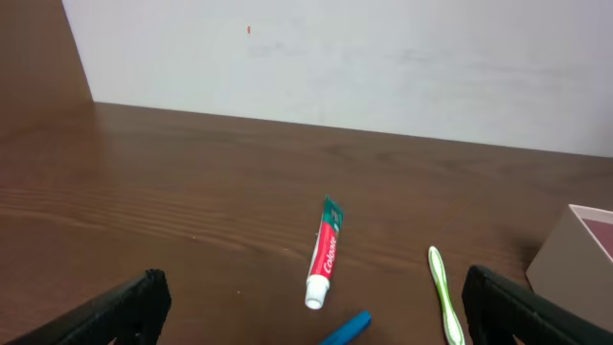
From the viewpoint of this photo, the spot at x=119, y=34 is 58.3 cm away.
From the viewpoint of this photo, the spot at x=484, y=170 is 50.8 cm away.
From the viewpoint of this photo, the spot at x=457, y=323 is 8.5 cm away.
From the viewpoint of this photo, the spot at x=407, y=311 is 27.7 cm away.
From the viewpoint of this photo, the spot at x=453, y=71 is 53.1 cm away.
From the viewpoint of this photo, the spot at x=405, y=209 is 40.5 cm away.
